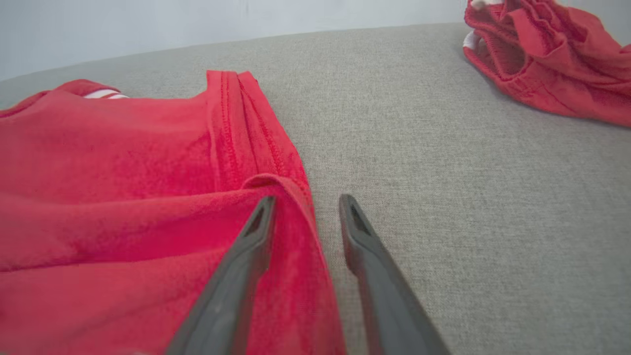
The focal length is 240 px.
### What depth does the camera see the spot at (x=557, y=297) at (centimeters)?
Estimated at 10.1 centimeters.

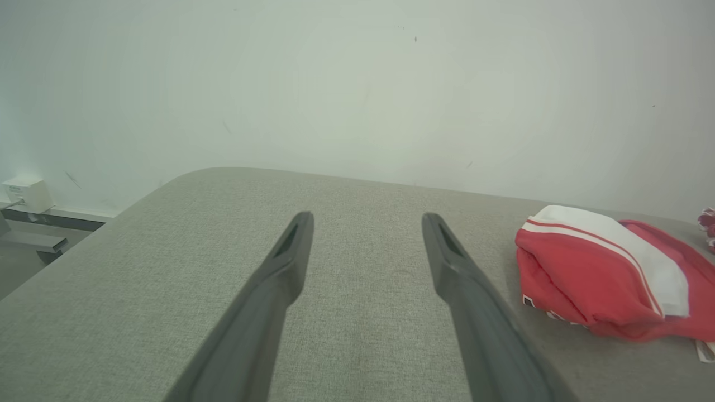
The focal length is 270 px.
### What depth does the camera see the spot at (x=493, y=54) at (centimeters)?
Estimated at 53.5 centimeters.

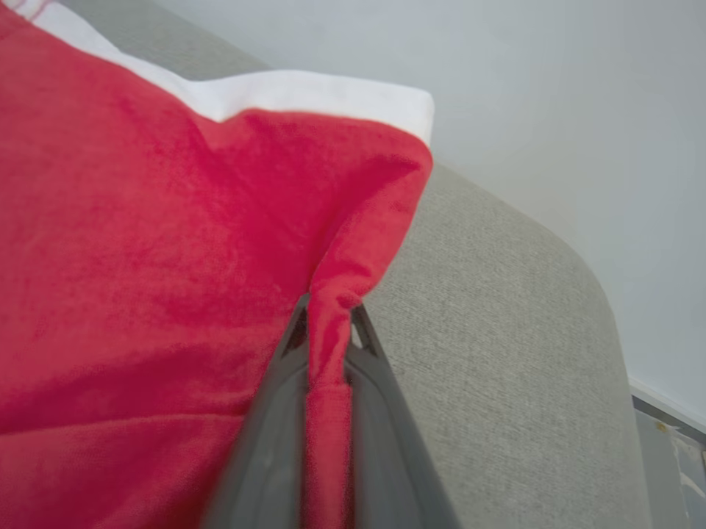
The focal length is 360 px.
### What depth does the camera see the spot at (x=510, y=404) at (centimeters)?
Estimated at 16.5 centimeters.

